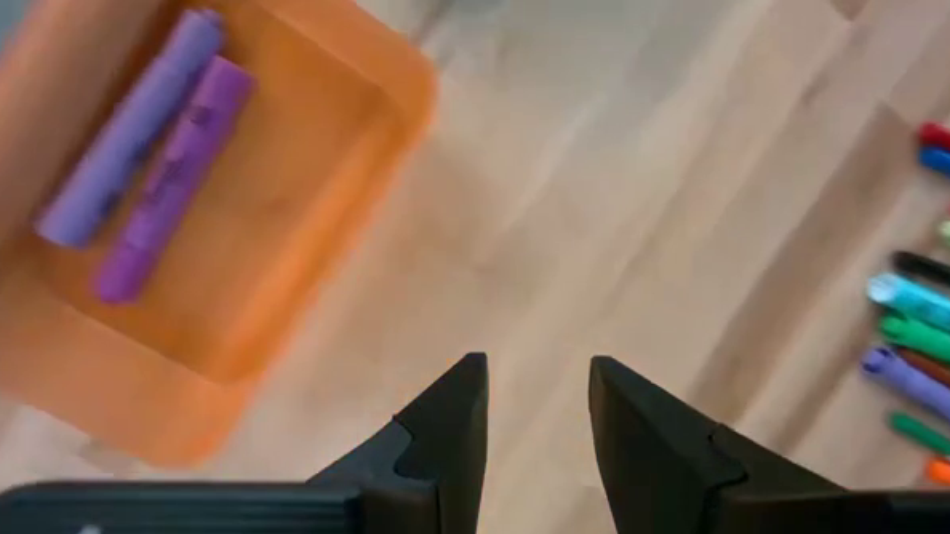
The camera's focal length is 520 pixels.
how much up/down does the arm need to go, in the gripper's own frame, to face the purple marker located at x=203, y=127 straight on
Move 4.7 centimeters up.
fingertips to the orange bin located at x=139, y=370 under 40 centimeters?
yes
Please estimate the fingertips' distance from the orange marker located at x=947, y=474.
The orange marker located at x=947, y=474 is 37.4 centimeters away.
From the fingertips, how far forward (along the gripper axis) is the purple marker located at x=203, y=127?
Approximately 14.8 centimeters.
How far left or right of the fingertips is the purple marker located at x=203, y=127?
Something like 14.5 centimeters left.
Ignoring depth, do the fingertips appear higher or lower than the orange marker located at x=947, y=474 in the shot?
In the shot, the fingertips appear higher than the orange marker located at x=947, y=474.
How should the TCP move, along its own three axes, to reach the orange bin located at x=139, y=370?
Move the gripper 18.6 centimeters left, 6.5 centimeters down and 12.5 centimeters forward.
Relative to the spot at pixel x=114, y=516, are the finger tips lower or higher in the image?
The finger tips are higher in the image.
